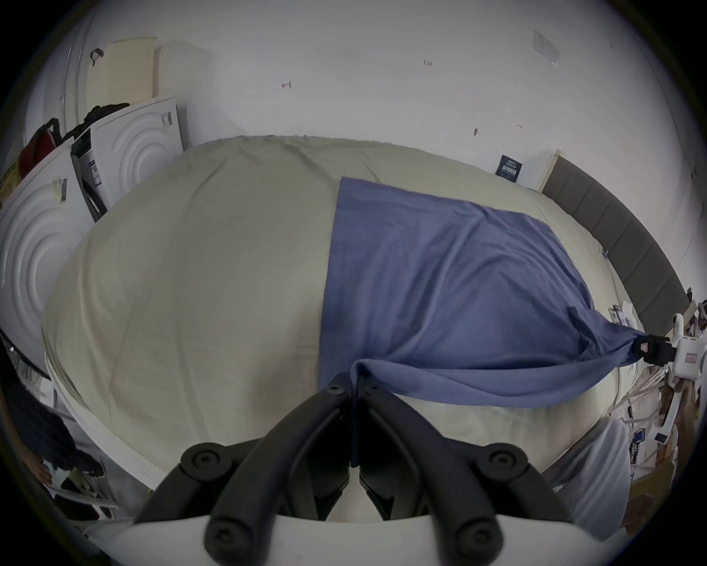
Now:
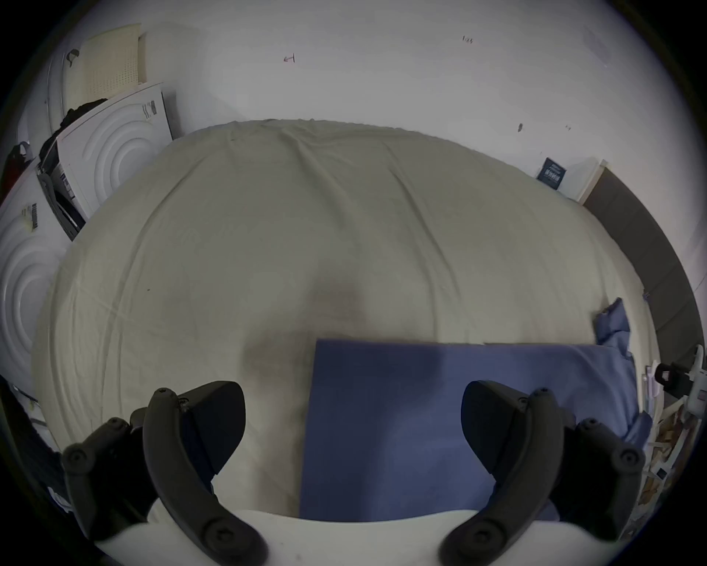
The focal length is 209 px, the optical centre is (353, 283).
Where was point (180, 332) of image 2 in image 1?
[246, 228]
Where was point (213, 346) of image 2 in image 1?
[270, 229]
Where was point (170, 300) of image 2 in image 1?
[236, 217]
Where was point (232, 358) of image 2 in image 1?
[282, 232]
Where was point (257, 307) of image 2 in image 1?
[295, 215]
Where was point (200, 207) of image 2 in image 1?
[244, 181]
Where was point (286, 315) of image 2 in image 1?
[311, 216]
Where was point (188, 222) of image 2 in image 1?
[237, 188]
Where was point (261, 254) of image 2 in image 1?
[293, 198]
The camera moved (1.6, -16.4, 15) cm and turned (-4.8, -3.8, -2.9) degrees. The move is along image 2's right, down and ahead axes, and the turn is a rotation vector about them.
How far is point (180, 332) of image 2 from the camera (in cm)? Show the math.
Same point in image 1: (246, 228)
Lens distortion: too large to triangulate
Depth by eye ≈ 14.6 cm
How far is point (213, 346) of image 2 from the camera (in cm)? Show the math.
Same point in image 1: (270, 229)
Lens distortion: too large to triangulate
Depth by eye ≈ 14.4 cm
